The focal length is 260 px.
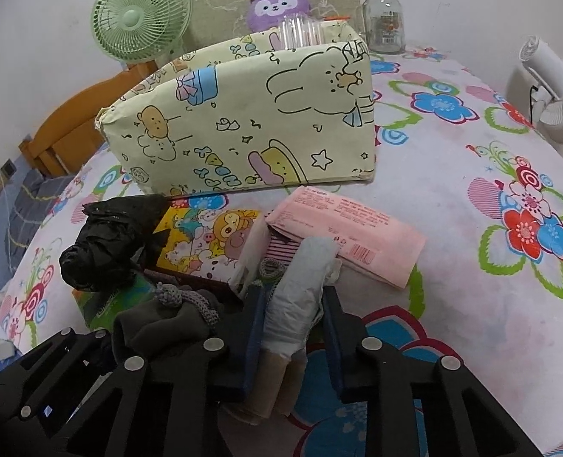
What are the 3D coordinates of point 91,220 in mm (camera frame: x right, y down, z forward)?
(-125, -5, 139)

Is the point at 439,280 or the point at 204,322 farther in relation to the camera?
the point at 439,280

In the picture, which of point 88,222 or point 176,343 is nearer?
point 176,343

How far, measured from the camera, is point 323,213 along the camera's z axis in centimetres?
15.4

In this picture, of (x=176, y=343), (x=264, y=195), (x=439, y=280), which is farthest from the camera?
(x=264, y=195)

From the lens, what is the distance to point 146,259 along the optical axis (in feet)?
0.487

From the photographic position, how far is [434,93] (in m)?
0.252

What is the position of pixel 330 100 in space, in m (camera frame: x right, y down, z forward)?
(0.027, -0.070, 0.130)

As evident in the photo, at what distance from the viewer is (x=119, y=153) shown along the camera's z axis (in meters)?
0.170

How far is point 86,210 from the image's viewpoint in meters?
0.141

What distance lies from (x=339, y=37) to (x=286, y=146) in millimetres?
156

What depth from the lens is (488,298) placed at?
102 millimetres

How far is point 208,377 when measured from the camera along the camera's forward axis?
6.4 centimetres

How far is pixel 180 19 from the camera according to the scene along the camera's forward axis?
0.343 m

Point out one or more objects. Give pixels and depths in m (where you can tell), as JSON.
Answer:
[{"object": "glass jar", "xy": [383, 18]}, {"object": "open cartoon-print fabric box", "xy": [251, 129], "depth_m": 0.150}, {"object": "pink pack", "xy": [353, 235], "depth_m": 0.138}, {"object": "flower-print cover", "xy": [506, 277], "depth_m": 0.104}]

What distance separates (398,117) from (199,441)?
278 mm

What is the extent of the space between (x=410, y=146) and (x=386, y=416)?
0.663 feet

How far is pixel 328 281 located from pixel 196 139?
120 millimetres
